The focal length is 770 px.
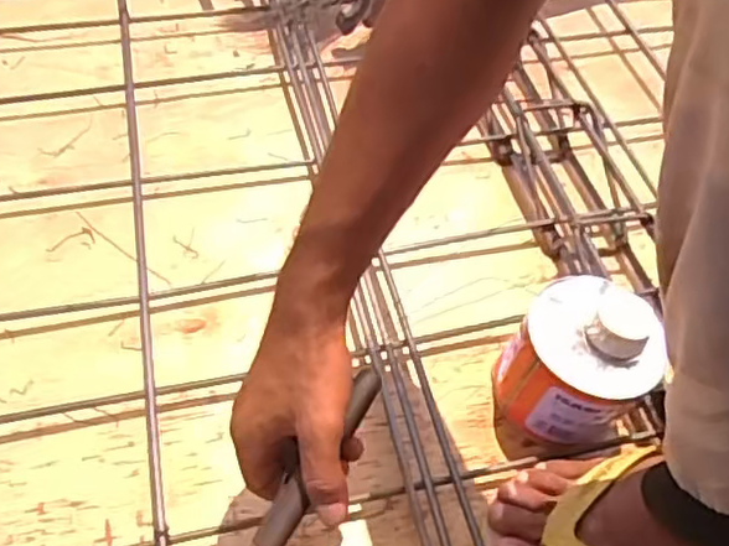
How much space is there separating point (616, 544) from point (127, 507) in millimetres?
332

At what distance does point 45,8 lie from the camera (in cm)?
85.3

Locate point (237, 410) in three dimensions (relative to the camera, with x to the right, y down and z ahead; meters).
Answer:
(-0.075, 0.080, 0.449)

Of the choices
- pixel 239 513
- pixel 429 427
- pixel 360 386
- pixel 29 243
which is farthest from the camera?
pixel 29 243

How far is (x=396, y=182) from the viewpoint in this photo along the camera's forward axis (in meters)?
0.418

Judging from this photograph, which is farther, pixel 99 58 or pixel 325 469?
pixel 99 58

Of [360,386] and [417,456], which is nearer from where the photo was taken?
[360,386]

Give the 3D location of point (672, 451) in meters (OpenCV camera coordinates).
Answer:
(0.154, 0.090, 0.401)

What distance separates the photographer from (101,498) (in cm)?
54.4

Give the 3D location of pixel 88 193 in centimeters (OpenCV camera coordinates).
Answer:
(-25.3, -7.3, 69.2)

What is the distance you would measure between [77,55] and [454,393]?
0.546 m

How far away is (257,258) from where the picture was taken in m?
0.687

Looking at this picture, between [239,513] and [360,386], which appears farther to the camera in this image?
[239,513]

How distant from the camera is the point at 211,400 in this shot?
0.592 metres

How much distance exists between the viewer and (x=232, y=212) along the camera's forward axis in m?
0.700

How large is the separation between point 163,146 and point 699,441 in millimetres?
553

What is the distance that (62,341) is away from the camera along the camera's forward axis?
24.18 inches

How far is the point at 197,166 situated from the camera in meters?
0.728

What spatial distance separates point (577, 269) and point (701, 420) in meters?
0.351

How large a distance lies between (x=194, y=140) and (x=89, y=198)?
0.122 m

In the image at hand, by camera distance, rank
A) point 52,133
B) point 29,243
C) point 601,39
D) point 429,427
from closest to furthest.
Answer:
1. point 429,427
2. point 29,243
3. point 52,133
4. point 601,39

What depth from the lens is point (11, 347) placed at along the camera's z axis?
1.984ft

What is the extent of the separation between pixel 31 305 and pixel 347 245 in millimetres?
342
